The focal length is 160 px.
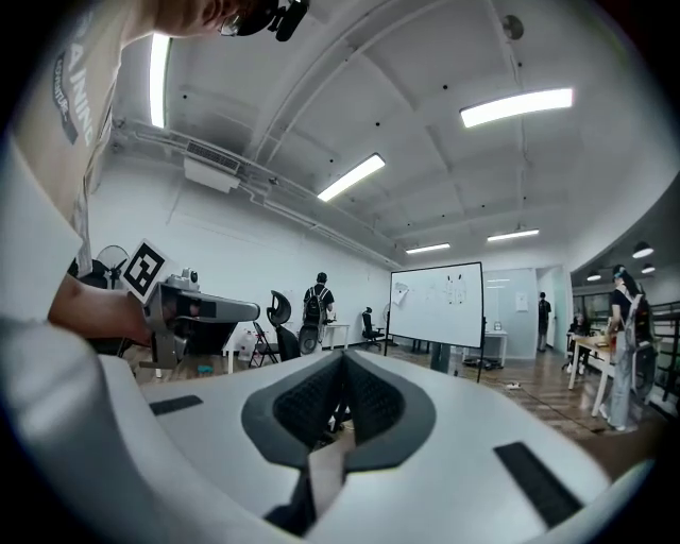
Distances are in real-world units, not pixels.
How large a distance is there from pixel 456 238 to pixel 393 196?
8.116 feet

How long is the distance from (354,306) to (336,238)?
1911 millimetres

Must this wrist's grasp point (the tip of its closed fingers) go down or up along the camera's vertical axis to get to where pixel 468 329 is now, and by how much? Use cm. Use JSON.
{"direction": "down", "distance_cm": 52.7}

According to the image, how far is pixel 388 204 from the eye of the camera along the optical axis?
3.70 meters

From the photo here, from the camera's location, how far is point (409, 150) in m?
2.17

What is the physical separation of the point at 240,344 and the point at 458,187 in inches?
205.36

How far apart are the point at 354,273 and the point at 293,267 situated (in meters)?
1.83

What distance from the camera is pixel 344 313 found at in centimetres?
411.8

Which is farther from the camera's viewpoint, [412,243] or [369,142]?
[412,243]

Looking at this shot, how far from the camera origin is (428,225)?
13.786 feet

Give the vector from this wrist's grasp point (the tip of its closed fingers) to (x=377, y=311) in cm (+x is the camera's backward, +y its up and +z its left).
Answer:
(-495.1, -119.1, -105.7)

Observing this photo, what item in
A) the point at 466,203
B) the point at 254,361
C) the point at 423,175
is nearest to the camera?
the point at 254,361

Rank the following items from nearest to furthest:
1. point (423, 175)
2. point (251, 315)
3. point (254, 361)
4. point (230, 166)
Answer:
point (251, 315), point (230, 166), point (254, 361), point (423, 175)

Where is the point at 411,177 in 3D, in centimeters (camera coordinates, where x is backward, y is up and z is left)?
(-277.5, 189.0, -131.4)

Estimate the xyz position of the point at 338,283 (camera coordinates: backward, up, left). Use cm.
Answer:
(-411.5, -25.2, 17.4)

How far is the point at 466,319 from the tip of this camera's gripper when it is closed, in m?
1.85

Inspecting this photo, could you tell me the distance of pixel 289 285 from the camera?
321.0 cm

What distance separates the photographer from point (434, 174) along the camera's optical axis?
2.57m

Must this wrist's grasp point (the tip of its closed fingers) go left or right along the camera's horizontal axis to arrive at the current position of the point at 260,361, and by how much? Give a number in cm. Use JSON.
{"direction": "left", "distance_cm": 127.2}

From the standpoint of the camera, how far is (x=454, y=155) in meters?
2.07

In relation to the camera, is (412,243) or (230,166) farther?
(412,243)

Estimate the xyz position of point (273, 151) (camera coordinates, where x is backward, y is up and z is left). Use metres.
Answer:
(-2.100, 1.971, 1.155)

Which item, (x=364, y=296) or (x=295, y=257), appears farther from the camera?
(x=364, y=296)

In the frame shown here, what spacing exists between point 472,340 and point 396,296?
3.525ft

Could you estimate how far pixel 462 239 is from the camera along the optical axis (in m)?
4.05

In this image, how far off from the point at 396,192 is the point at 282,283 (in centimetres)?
313.5

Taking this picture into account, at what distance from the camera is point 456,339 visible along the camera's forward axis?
143.5 cm
